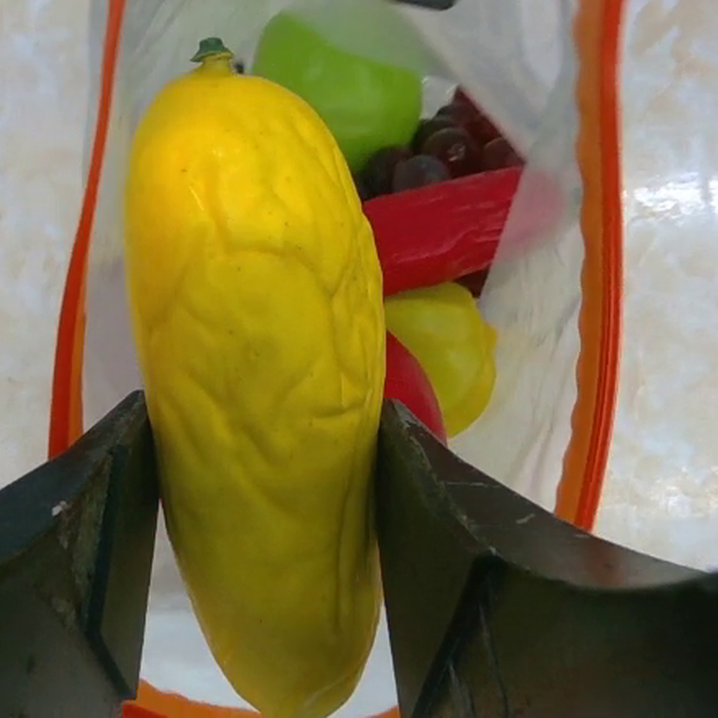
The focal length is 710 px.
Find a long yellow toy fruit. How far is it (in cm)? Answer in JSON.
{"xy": [255, 359], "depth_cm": 10.9}
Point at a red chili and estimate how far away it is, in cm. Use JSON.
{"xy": [450, 224], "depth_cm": 21.1}
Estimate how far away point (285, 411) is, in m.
0.112
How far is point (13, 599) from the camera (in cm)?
6.2
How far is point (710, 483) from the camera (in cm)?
28.1
